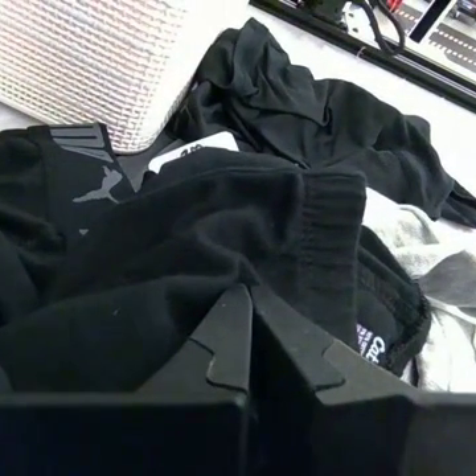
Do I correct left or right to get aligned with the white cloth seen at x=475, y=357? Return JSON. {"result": "right"}
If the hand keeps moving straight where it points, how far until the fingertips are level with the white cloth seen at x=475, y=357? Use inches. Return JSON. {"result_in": 1.8}
